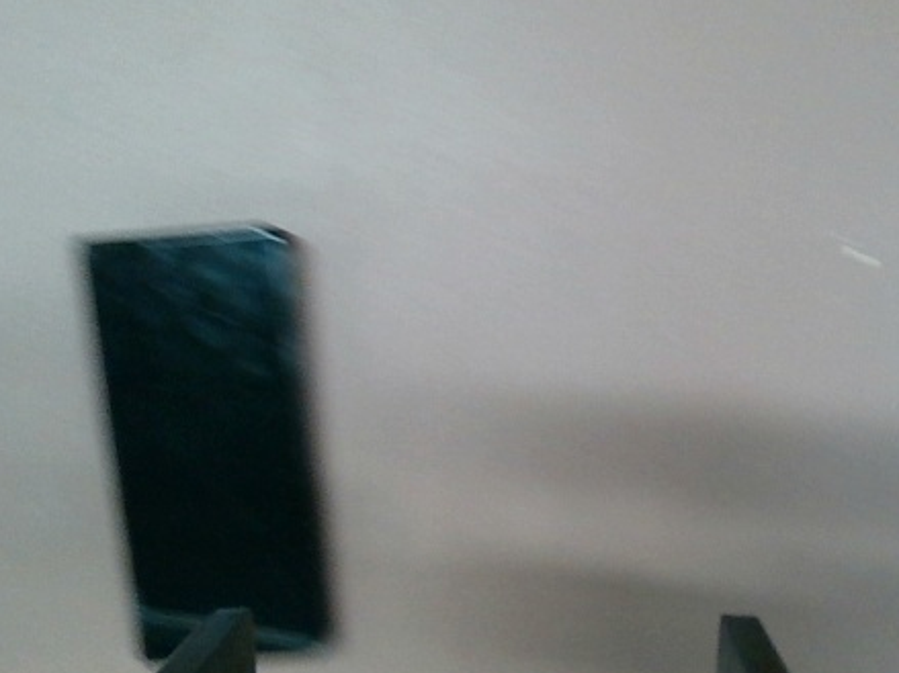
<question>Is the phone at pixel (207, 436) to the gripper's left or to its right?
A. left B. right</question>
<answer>A. left</answer>
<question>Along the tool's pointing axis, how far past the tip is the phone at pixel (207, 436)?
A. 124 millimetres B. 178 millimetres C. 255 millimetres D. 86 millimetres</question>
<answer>A. 124 millimetres</answer>
